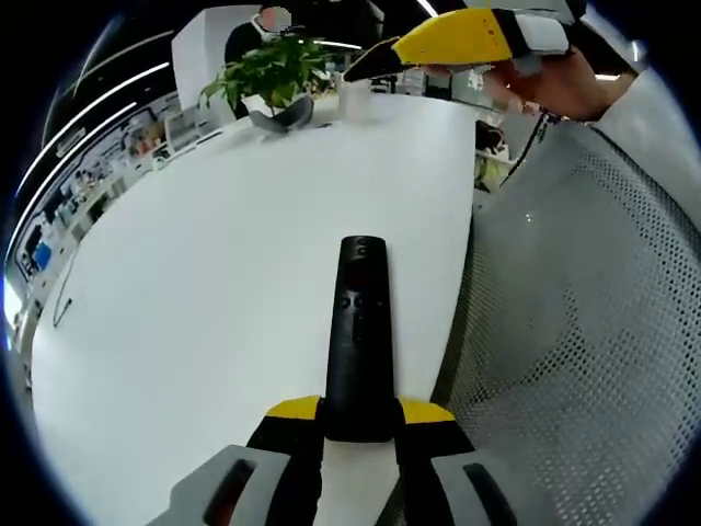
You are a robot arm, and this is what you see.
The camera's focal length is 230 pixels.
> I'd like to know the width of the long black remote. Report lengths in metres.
0.034 m
